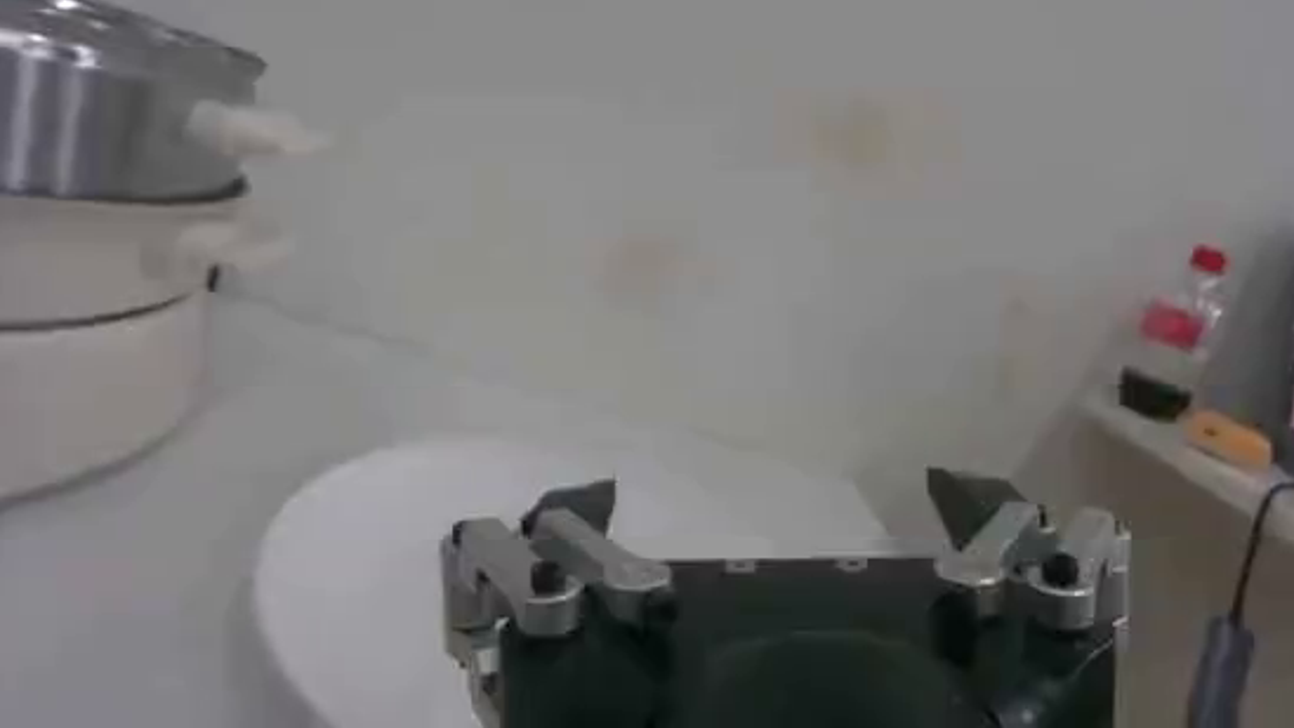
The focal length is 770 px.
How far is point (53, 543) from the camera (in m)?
0.337
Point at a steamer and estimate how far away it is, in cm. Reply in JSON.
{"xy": [88, 239], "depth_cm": 33.1}
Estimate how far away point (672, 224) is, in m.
0.700
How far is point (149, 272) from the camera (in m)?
0.366
